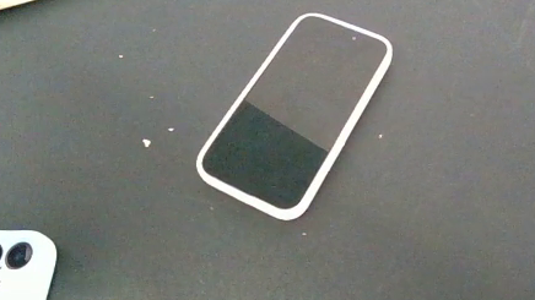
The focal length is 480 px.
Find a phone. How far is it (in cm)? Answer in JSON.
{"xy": [269, 156], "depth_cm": 29.9}
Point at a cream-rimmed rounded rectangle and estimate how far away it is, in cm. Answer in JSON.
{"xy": [280, 213], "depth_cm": 28.2}
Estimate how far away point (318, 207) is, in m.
0.293
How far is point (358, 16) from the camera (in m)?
0.364
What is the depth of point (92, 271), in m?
0.277
